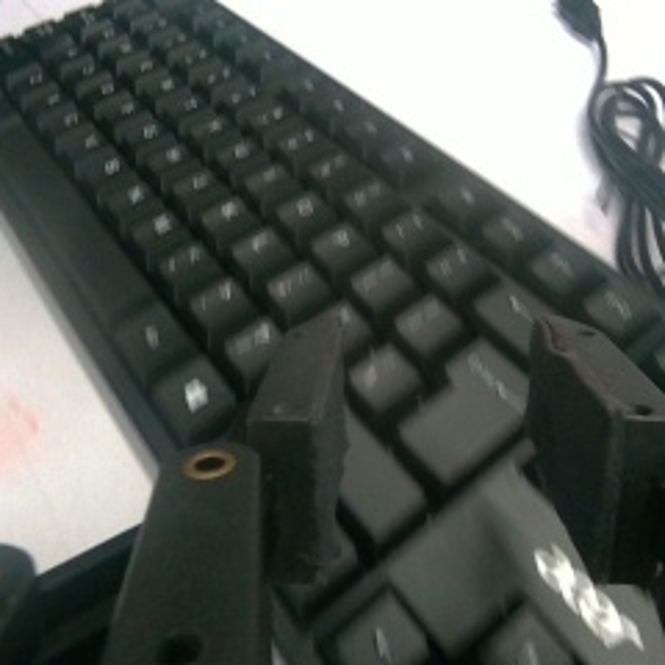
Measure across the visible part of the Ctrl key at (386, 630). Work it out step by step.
Physical size ≈ 1.5 cm
Edge pixels: (342, 630), (419, 630)
Size in the image = 419 − 342 = 77 px
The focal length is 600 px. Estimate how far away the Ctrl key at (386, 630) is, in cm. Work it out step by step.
Depth = focal length × physical size ÷ size in the image = 600 × 1.5 ÷ 77 = 11.7 cm
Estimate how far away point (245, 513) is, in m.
0.06
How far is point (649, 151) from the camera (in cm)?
22.3
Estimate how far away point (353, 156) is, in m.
0.21
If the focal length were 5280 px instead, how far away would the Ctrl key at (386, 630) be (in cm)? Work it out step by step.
Depth = focal length × physical size ÷ size in the image = 5280 × 1.5 ÷ 77 = 102.9 cm
